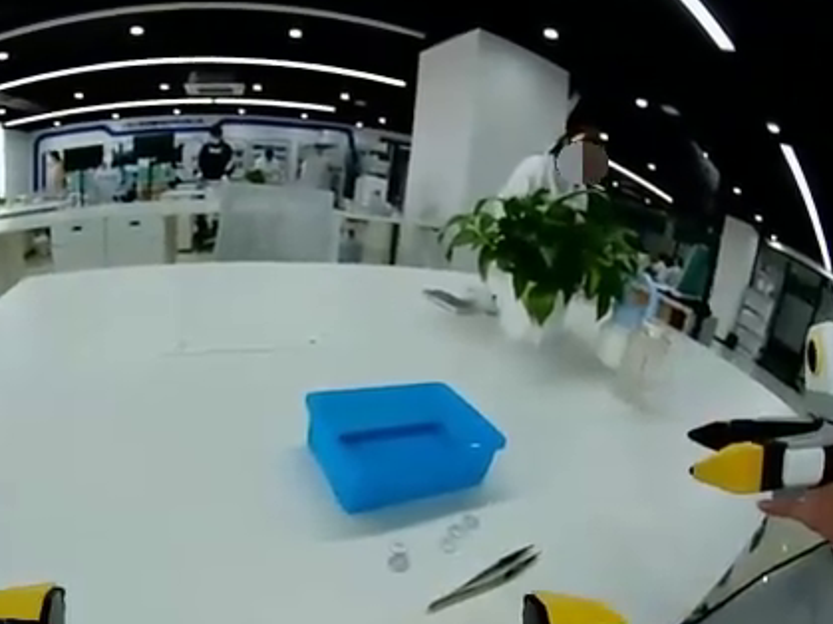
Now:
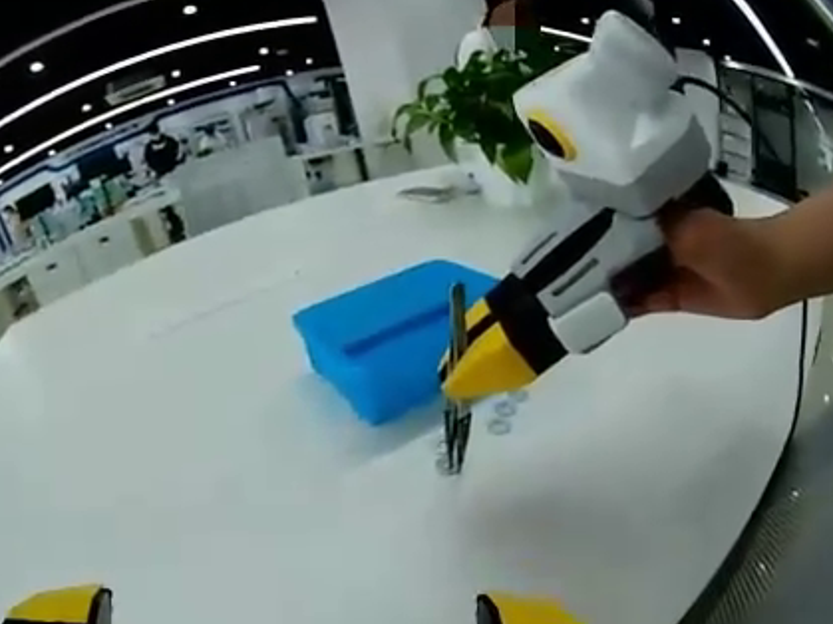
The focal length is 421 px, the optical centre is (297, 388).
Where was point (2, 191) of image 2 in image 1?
[56, 133]
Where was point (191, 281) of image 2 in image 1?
[213, 309]
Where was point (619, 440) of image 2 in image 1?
[542, 583]
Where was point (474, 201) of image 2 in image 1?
[489, 323]
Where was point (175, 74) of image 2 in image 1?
[256, 87]
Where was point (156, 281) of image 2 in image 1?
[179, 295]
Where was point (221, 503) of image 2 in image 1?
[203, 538]
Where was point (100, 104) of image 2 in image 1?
[177, 88]
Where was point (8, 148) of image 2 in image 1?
[79, 95]
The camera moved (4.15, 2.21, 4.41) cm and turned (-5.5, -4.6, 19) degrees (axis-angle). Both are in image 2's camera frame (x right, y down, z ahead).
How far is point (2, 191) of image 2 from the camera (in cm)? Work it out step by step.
In image 1: (56, 133)
Lens distortion: too large to triangulate
Estimated depth ≈ 397.7 cm
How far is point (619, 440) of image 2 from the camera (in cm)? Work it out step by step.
In image 1: (542, 583)
Lens distortion: too large to triangulate
Estimated depth ≈ 22.4 cm
